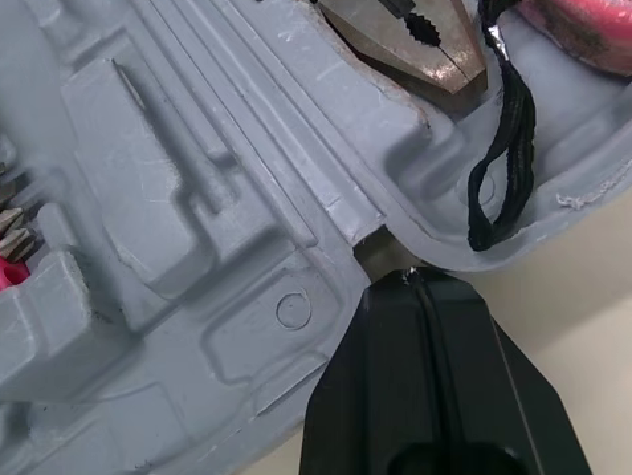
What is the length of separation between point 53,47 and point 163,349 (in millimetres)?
97

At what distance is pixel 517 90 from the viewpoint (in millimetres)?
103

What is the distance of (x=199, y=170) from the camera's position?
12.1 cm

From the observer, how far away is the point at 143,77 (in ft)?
0.447

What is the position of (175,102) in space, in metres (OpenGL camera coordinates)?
(-0.034, 0.032, -0.128)

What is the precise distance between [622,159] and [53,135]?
0.444 ft

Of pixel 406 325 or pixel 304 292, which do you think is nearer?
pixel 406 325

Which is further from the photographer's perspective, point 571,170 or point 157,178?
point 157,178

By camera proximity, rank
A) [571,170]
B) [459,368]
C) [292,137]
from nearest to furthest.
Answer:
[459,368], [571,170], [292,137]

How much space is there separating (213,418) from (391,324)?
0.051m

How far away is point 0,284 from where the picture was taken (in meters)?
0.125

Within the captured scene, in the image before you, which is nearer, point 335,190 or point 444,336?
point 444,336

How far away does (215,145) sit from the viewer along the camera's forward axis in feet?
0.395

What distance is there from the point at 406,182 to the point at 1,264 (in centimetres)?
9.7

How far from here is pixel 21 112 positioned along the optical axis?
15.0cm

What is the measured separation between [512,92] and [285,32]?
0.054 meters

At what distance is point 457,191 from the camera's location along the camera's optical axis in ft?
0.351

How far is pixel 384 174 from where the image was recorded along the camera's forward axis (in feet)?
0.346

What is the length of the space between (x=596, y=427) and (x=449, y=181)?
0.183 ft

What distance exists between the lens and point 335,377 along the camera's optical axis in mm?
72

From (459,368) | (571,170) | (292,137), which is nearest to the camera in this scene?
(459,368)

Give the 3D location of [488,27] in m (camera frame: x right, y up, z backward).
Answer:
(0.038, 0.047, -0.113)

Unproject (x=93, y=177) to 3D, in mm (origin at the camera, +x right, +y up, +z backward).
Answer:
(-51, 14, -125)
